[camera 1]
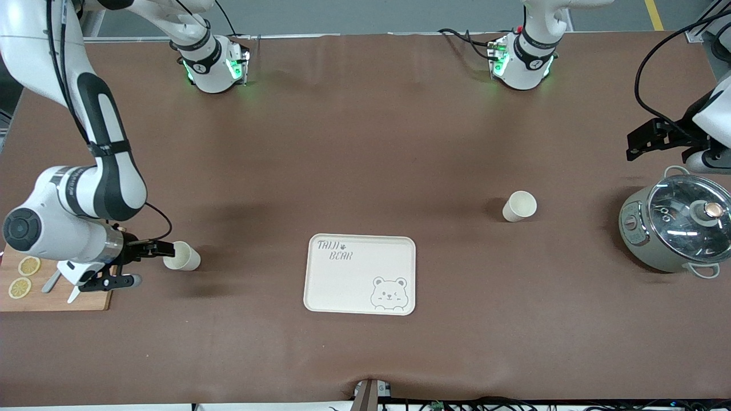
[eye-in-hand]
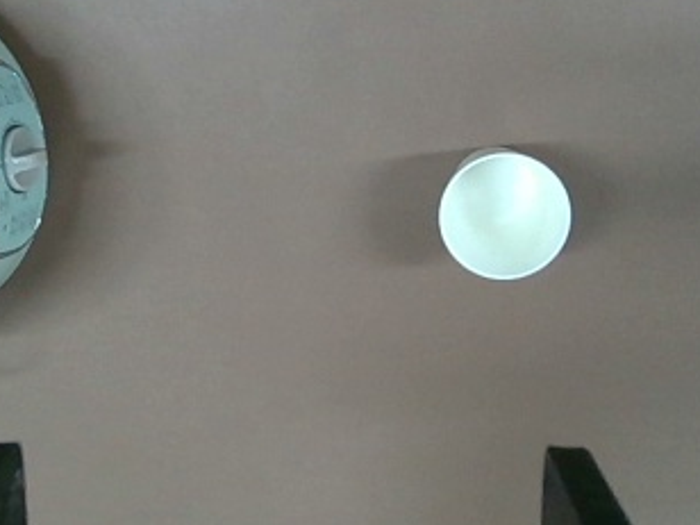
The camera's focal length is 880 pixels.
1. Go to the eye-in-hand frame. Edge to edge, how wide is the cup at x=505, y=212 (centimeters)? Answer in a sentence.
The width of the cup at x=505, y=212 is 7.7 centimetres.
